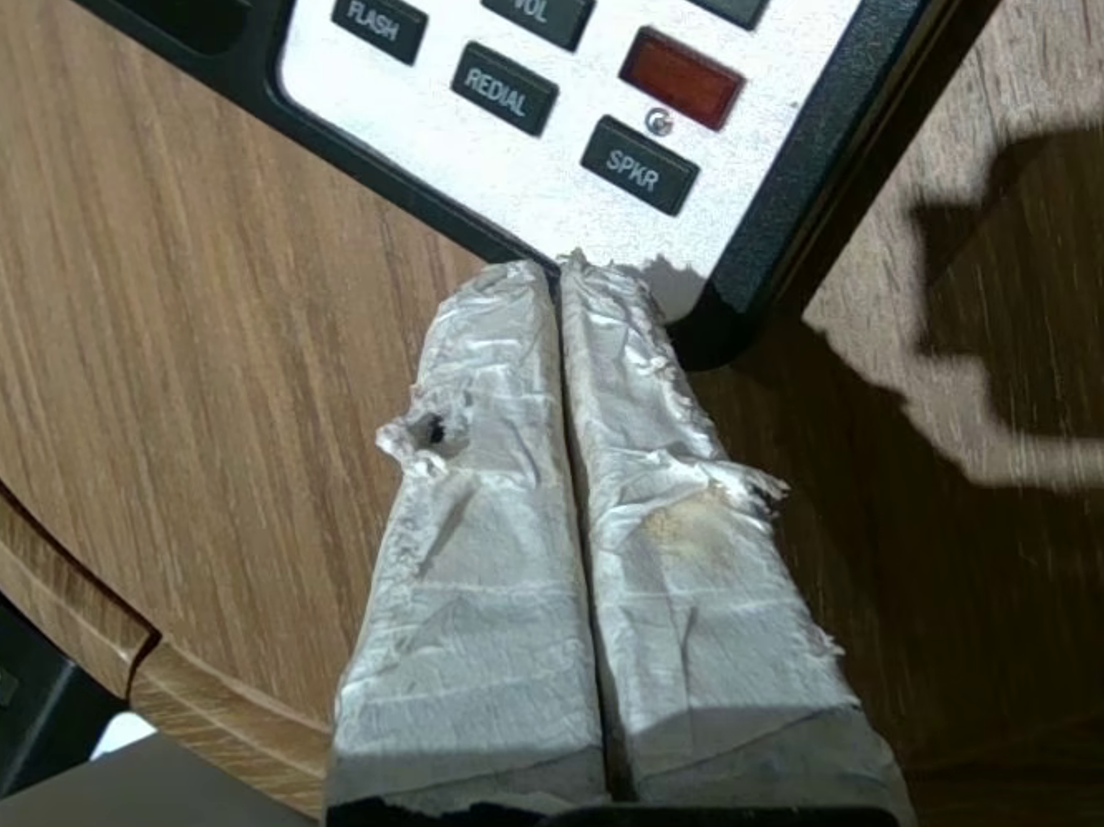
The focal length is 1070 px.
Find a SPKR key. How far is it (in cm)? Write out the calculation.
Location: (639, 166)
Endpoints: (591, 139), (687, 194)
Size in pixels = sqrt((687 - 591)^2 + (194 - 139)^2) = 111 px
Actual size: about 1.5 cm
Distance = focal length * actual size / size in pixels = 1070 * 1.5 / 111 = 14.5 cm
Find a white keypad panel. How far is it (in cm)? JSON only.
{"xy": [556, 193], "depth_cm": 15.1}
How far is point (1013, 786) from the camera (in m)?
0.17
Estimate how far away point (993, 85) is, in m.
0.15
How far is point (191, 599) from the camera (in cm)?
24.1
